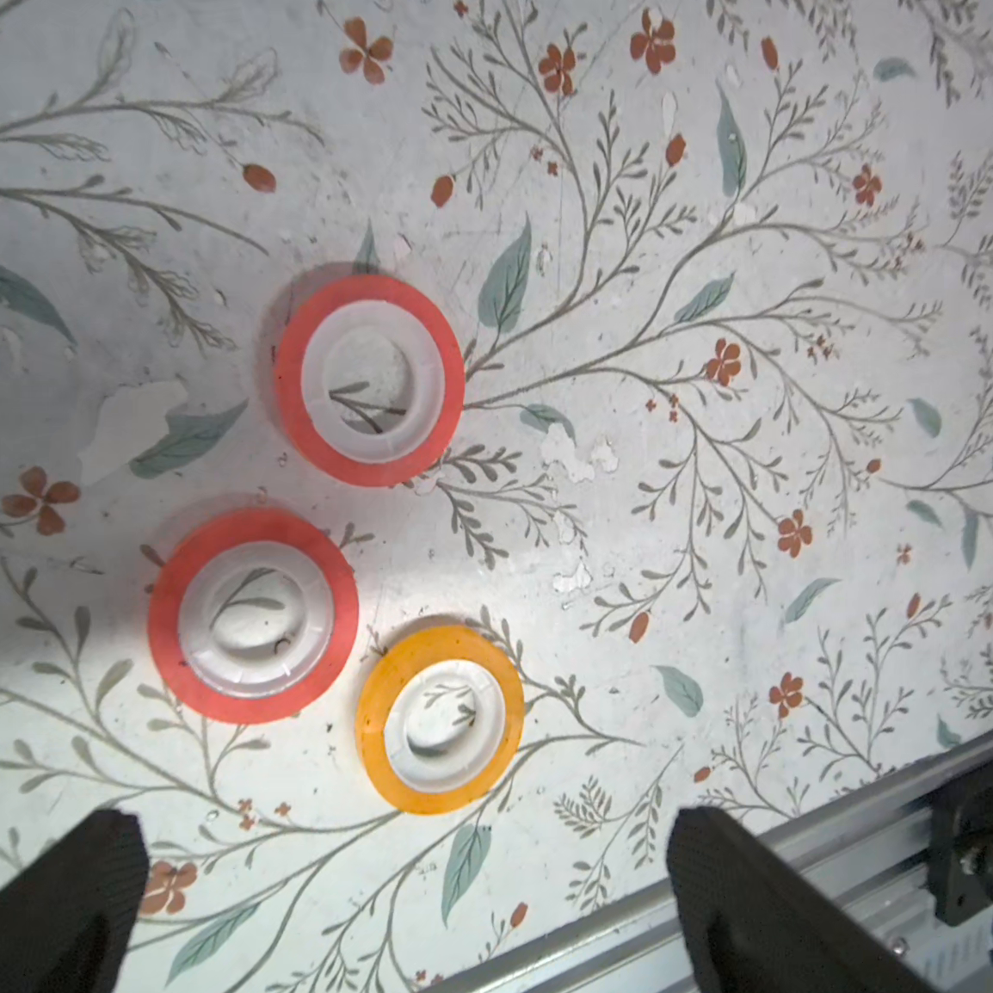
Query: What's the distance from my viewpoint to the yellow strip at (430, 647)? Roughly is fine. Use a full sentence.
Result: The range from the camera to the yellow strip is 173 millimetres.
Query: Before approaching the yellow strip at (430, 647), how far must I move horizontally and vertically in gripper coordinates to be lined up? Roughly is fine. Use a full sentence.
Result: Aligning the claw with the yellow strip at (430, 647) in the gripper's own frame takes 2 millimetres right and 24 millimetres down.
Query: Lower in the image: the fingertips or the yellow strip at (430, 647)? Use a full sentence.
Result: In the image, the fingertips appear lower than the yellow strip at (430, 647).
